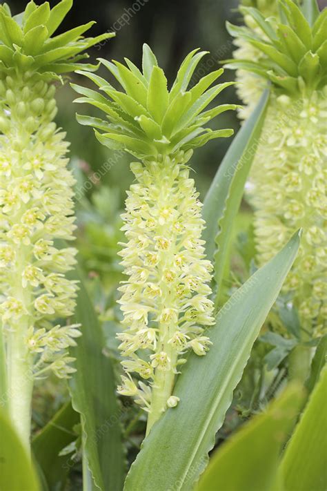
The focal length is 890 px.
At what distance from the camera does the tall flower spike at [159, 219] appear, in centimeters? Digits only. 69.7
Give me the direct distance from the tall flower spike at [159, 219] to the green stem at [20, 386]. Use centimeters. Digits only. 20.1
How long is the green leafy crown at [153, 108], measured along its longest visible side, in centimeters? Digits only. 12.5
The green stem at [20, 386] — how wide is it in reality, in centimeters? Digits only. 2.0
